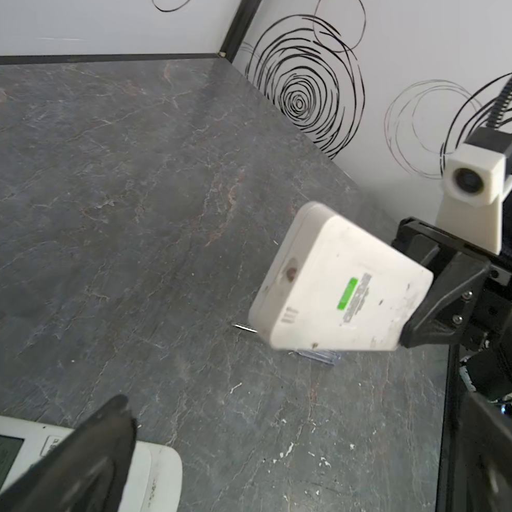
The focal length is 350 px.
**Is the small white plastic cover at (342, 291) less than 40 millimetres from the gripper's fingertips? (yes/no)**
no

